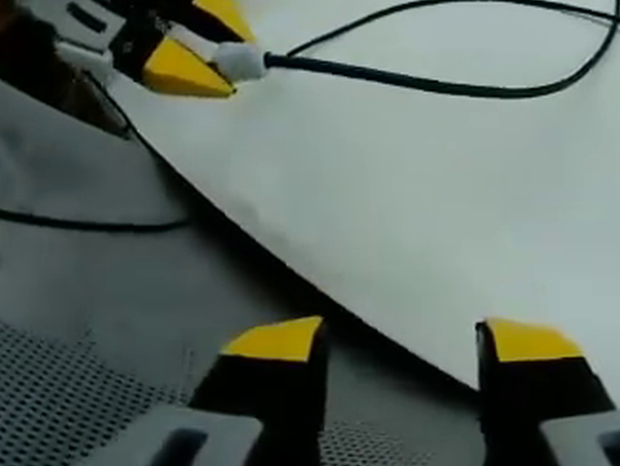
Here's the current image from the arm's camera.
If I drew a straight line from the surface at (193, 12) to the surface at (468, 306), how long would it be (centimetres)?
22.6 centimeters
Camera-to-surface at (573, 453) range (centimetres)?
4.9 centimeters
If you measured from the camera, how much farther would the surface at (329, 83) be than the surface at (405, 167) (centimetres)?
7.9 centimeters
Which of the surface at (210, 25) and the surface at (378, 176) is the camera farther from?
the surface at (378, 176)
